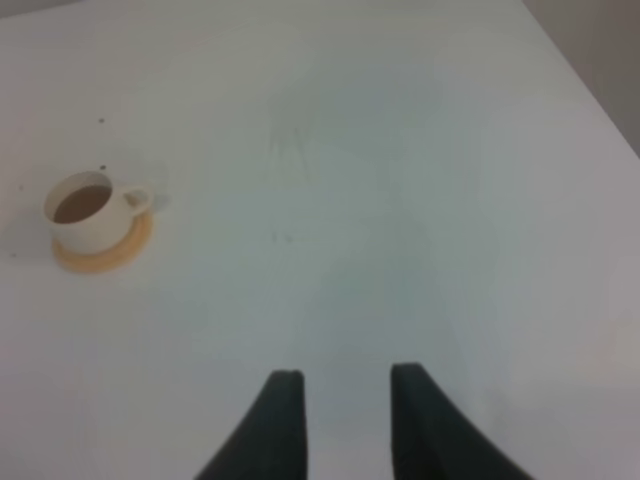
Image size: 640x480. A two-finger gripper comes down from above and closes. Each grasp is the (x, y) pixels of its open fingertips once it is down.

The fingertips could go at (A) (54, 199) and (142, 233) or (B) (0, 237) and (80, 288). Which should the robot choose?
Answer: A

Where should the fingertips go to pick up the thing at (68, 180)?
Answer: [[63, 264], [124, 183]]

